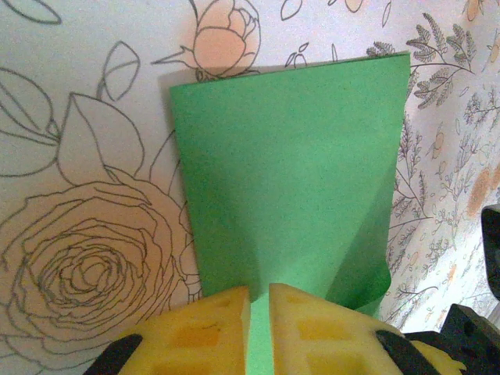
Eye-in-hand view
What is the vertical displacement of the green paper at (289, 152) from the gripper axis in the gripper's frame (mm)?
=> Up 43 millimeters.
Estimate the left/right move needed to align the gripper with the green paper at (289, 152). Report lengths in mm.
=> Right 9 millimeters.
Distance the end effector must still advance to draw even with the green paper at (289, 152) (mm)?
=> 13 millimeters.
